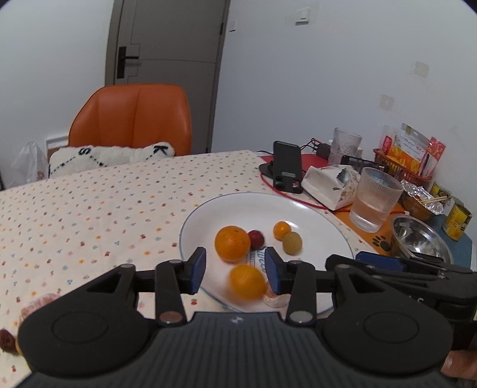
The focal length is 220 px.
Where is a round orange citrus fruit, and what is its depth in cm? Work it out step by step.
Pixel: (232, 240)
Opposite edges: (224, 227), (240, 259)
Apparent span = √((240 − 224)² + (259 − 227)²) = 36 px
Physical span ≈ 4.1 cm
Depth = focal length × physical span ÷ apparent span = 220 × 4.1 ÷ 36 = 25.1 cm
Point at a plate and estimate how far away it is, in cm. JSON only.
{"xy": [246, 210], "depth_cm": 31.8}
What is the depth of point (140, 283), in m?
0.089
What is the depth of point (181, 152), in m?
0.669
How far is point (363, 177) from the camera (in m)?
0.339
